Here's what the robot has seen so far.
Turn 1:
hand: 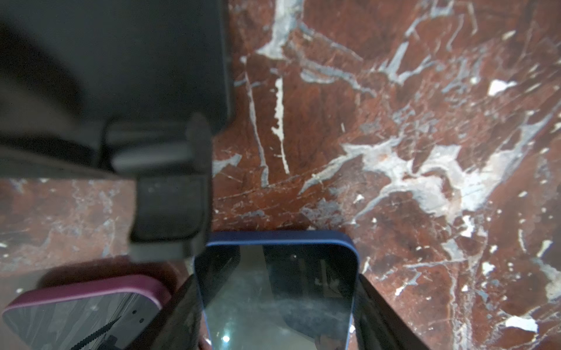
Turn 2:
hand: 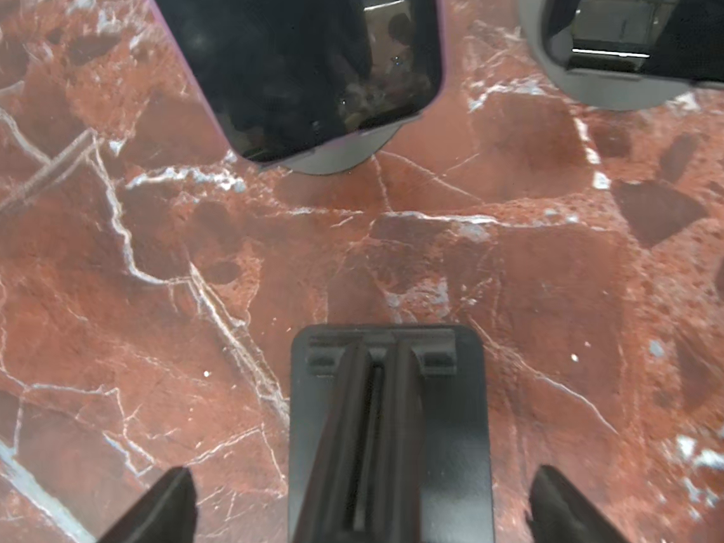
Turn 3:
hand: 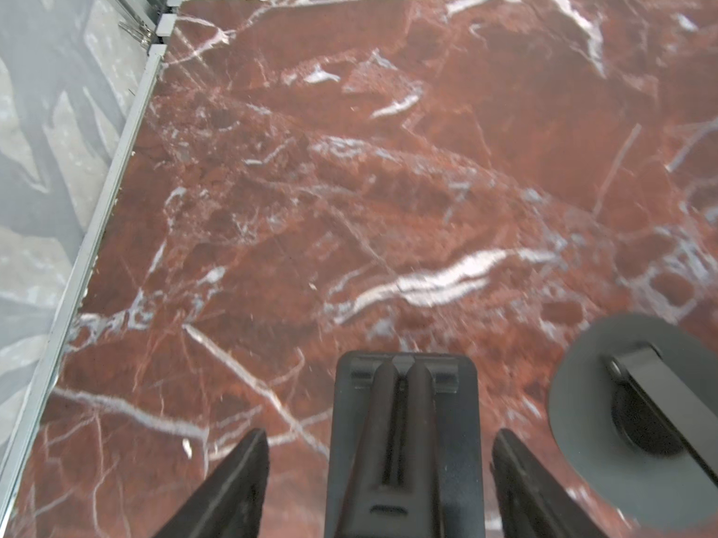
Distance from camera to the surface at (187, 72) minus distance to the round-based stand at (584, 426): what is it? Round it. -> about 10 cm
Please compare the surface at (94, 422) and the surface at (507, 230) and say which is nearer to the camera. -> the surface at (507, 230)
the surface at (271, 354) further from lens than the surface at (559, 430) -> yes
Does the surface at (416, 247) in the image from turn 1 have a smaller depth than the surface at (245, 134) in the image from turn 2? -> yes
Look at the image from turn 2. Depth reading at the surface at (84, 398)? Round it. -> about 18 cm
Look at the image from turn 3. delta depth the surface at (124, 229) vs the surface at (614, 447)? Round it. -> about 9 cm
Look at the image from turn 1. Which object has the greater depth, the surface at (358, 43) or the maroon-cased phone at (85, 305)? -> the maroon-cased phone at (85, 305)
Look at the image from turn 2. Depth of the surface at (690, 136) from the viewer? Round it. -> about 16 cm
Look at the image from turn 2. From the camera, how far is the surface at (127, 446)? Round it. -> about 17 cm
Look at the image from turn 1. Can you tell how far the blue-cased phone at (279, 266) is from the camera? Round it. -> about 8 cm
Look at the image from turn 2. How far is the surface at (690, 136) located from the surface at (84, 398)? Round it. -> about 26 cm
